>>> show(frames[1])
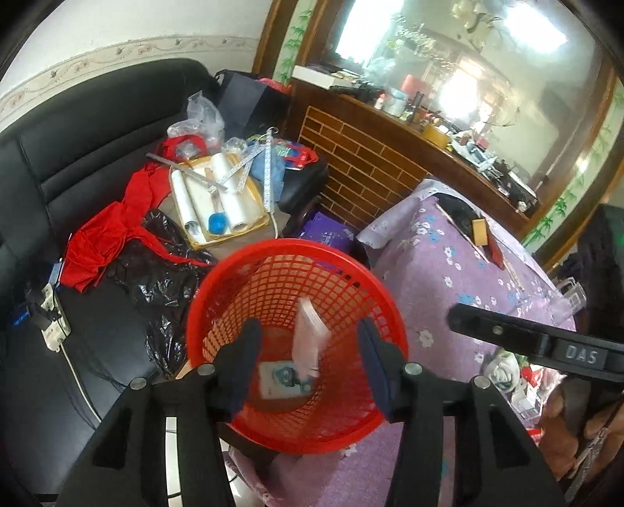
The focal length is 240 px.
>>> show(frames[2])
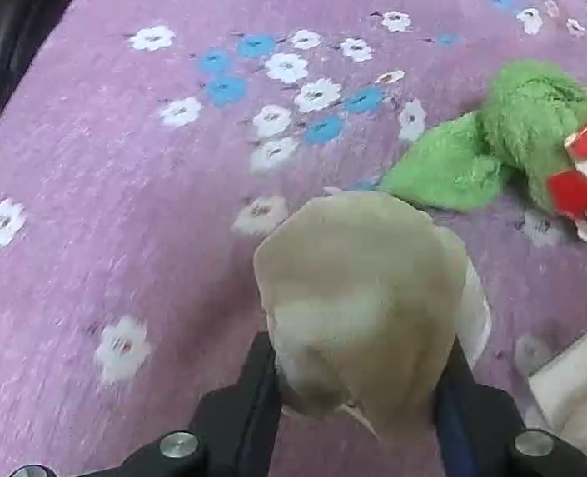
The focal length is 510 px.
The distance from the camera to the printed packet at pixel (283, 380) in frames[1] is 31.5 centimeters.
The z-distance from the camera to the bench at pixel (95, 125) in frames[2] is 23.8 centimeters.
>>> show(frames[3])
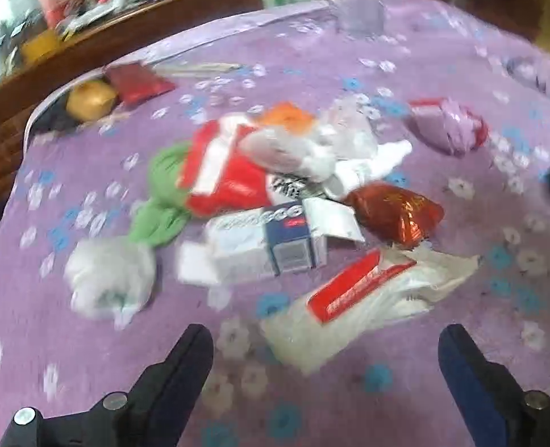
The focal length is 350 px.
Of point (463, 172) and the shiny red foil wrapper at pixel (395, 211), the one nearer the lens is the shiny red foil wrapper at pixel (395, 211).
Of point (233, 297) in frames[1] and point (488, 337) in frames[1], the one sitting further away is point (233, 297) in frames[1].
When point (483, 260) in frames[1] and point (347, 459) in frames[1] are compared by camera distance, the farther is point (483, 260) in frames[1].
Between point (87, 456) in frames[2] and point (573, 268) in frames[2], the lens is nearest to point (87, 456) in frames[2].
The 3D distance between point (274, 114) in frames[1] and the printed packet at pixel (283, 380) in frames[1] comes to 104.3 centimeters.
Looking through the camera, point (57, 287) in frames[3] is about 27.3 centimeters away.
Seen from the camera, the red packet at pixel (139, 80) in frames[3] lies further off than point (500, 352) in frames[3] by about 31.7 centimeters.
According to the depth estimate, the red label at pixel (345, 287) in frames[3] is 20.1 centimeters from the camera.
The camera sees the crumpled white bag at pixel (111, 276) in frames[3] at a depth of 20.9 centimeters.
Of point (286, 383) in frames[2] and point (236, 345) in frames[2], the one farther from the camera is point (236, 345) in frames[2].
